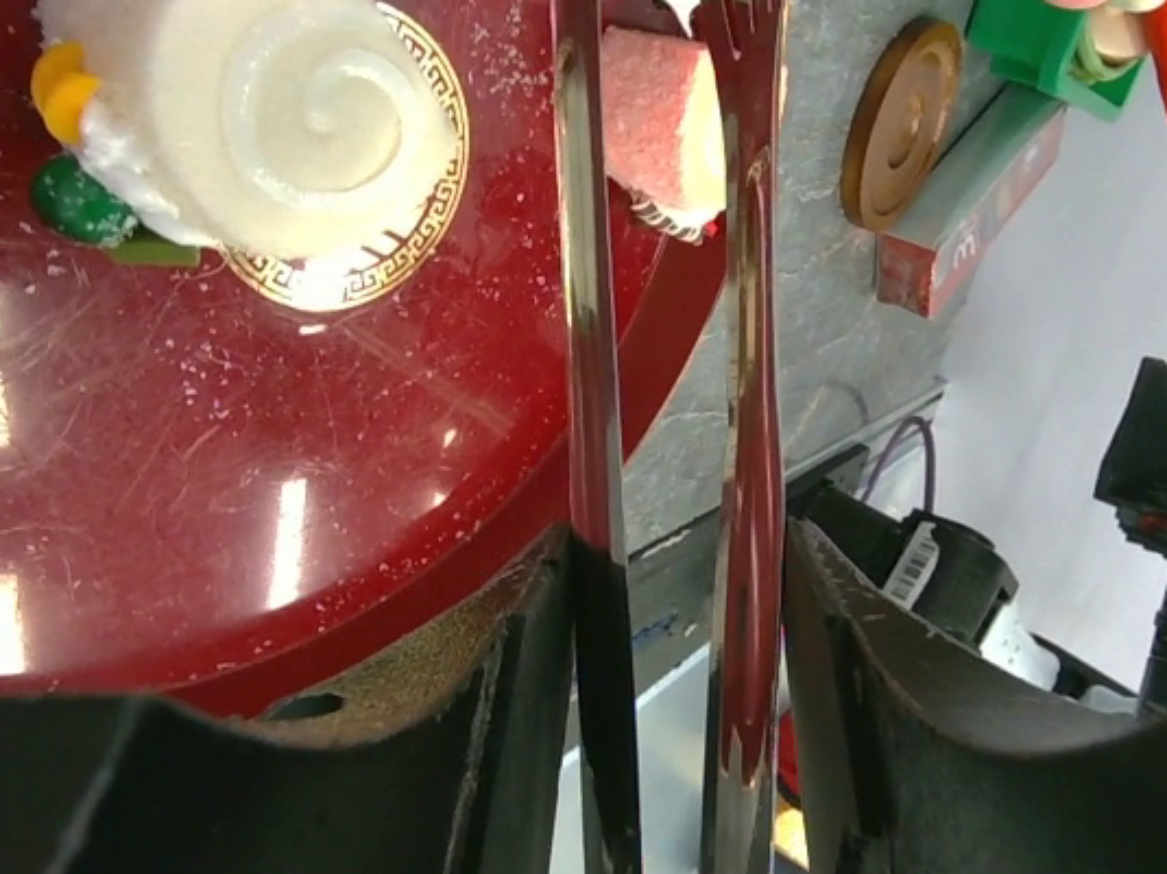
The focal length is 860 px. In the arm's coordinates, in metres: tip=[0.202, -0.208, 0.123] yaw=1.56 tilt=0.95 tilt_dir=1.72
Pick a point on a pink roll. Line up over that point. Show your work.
Pink roll: pixel (659, 110)
Going straight down, the gripper lands at: (288, 314)
Gap right in the picture ≈ 0.105 m
Gap up in the picture ≈ 0.020 m
Picture right, in the arm's axes = (cos(yaw), sin(yaw)) = (cos(1.56), sin(1.56)) = (0.011, 1.000)
Picture up, in the arm's axes = (-sin(yaw), cos(yaw)) = (-1.000, 0.011)
Move = gap right · picture right + gap up · picture up = 0.105 · (0.011, 1.000) + 0.020 · (-1.000, 0.011) = (-0.019, 0.105) m
Target = tip + move = (0.202, -0.208) + (-0.019, 0.105) = (0.183, -0.103) m
Length of the move = √((-0.019)² + 0.105²) = 0.107 m
Lined up already (within 0.02 m)? 0.107 ≥ 0.02, so no
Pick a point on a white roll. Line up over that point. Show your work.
White roll: pixel (262, 81)
Going straight down, the gripper lands at: (288, 314)
Gap right in the picture ≈ -0.008 m
Gap up in the picture ≈ 0.064 m
Picture right, in the arm's axes = (cos(yaw), sin(yaw)) = (cos(1.56), sin(1.56)) = (0.011, 1.000)
Picture up, in the arm's axes = (-sin(yaw), cos(yaw)) = (-1.000, 0.011)
Move = gap right · picture right + gap up · picture up = -0.008 · (0.011, 1.000) + 0.064 · (-1.000, 0.011) = (-0.064, -0.007) m
Target = tip + move = (0.202, -0.208) + (-0.064, -0.007) = (0.138, -0.215) m
Length of the move = √((-0.064)² + (-0.007)²) = 0.064 m
Lined up already (within 0.02 m)? 0.064 ≥ 0.02, so no
